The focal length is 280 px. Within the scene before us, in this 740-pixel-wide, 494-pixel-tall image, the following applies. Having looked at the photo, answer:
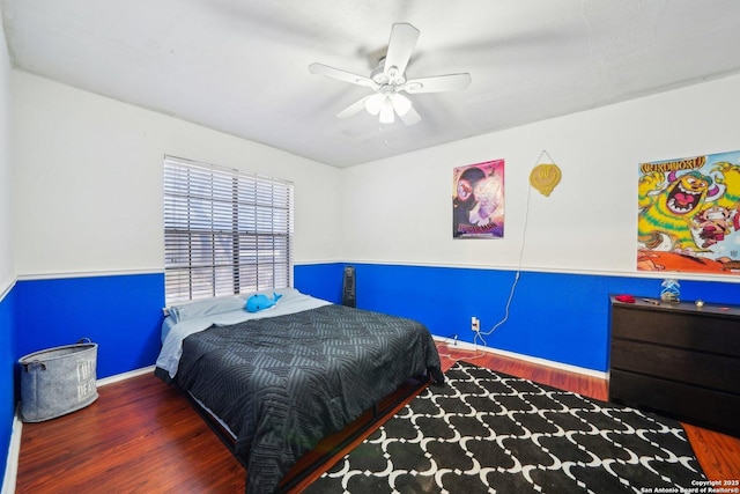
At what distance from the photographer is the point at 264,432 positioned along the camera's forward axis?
1386 mm

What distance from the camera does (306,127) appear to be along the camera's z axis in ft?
10.1

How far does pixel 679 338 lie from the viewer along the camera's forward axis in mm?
1998

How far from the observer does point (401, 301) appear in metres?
4.07

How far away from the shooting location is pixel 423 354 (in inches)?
96.6

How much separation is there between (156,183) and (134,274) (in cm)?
91

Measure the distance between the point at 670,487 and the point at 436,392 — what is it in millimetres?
1370

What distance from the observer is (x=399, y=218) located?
408 cm

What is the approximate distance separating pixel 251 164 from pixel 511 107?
297 centimetres

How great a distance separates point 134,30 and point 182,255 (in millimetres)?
1978

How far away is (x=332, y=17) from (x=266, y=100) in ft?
3.77

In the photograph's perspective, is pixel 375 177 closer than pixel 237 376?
No

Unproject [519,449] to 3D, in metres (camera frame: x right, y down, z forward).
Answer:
(0.93, 1.26, 1.74)

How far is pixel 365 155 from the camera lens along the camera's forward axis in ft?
13.4

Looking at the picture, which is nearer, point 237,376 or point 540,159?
point 237,376

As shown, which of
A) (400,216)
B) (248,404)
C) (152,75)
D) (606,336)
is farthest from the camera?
(400,216)

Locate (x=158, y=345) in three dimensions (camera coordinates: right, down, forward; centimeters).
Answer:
(-211, 98, 278)

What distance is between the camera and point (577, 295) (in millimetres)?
2752

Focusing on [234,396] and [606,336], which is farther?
[606,336]

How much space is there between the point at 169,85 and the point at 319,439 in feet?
9.29

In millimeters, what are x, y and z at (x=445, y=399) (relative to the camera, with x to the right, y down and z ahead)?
(621, 1251, 2287)

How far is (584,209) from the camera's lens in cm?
272

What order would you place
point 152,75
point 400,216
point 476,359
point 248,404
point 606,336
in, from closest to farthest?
point 248,404
point 152,75
point 606,336
point 476,359
point 400,216
